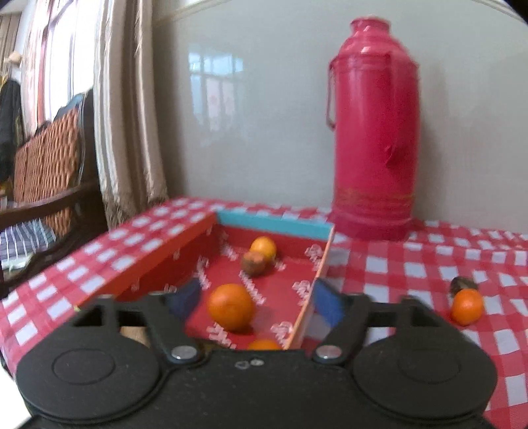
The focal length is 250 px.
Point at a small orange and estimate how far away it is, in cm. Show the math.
Pixel: (263, 247)
Edges: (253, 241), (276, 255)
Size in pixels = sqrt((276 - 253)**2 + (255 - 241)**2) = 27 px
True size ~ 3.4 cm
Distance from the camera = focal length * true size / size in pixels = 250 * 3.4 / 27 = 31.5 cm
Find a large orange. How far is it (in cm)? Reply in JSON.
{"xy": [230, 307], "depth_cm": 20.1}
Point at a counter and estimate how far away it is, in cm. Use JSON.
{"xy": [429, 264], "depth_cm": 28.2}
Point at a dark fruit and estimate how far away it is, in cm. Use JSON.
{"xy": [462, 283], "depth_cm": 19.9}
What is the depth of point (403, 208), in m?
0.329
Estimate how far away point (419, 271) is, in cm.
27.3
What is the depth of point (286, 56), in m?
0.435
